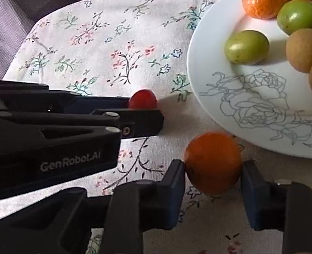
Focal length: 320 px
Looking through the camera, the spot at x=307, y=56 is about 17.6 cm away.
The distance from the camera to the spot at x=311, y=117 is 16.6 cm.
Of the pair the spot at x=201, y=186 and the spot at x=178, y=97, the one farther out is the spot at x=178, y=97.
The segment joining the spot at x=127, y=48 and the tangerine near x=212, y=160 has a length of 19.8 cm.
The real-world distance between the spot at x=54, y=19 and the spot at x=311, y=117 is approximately 37.4 cm.
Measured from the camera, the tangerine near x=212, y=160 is 14.1 cm away.
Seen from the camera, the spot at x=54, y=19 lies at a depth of 42.0 cm.
